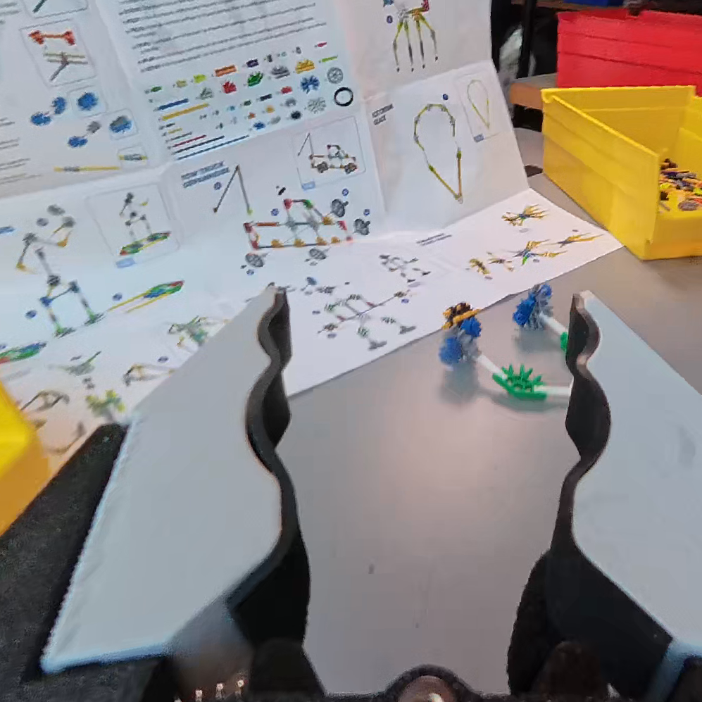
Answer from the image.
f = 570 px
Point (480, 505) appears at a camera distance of two hundred ninety-six millimetres.
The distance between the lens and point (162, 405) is one hundred one millimetres.
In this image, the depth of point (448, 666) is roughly two hundred thirty-two millimetres.
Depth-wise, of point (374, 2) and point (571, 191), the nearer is point (374, 2).
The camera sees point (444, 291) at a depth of four hundred eighty-seven millimetres.
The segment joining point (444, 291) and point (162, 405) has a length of four hundred eight millimetres.
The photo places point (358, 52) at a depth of five hundred fourteen millimetres.
